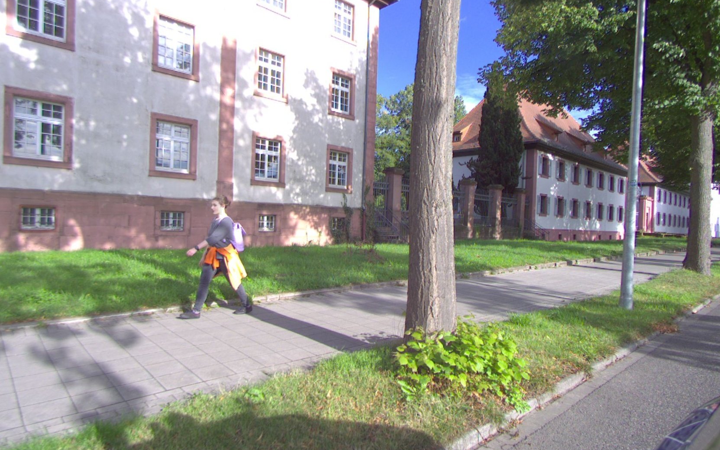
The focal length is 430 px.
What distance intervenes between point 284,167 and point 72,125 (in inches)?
293

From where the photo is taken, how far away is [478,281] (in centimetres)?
981

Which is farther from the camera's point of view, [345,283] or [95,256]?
[95,256]

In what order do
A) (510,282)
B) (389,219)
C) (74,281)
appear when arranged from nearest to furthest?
(74,281) < (510,282) < (389,219)

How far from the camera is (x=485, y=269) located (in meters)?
11.2

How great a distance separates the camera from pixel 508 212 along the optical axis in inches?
1357

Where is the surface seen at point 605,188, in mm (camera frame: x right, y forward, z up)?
(24010, 43707, 3494)

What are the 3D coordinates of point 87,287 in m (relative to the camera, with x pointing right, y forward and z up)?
(-3.87, 5.88, -0.86)

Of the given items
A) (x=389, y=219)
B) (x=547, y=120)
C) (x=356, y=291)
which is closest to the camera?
(x=356, y=291)

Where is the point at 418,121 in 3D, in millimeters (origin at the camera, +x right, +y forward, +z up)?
(518, 3886, 888)

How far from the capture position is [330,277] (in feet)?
25.9

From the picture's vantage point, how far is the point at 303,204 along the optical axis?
59.0 feet

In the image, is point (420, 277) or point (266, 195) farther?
point (266, 195)

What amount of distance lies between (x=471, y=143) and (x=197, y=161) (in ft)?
89.1

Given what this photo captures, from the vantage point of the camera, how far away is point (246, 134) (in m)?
16.0

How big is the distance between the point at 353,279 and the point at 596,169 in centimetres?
4062

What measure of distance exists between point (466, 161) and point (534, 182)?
5.47 m

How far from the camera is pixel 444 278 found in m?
9.80

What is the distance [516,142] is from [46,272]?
29274mm

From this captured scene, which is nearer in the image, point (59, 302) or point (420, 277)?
point (59, 302)

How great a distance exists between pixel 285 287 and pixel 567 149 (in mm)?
34561

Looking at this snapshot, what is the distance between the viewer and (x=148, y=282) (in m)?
6.42

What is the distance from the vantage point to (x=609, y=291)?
30.4 ft
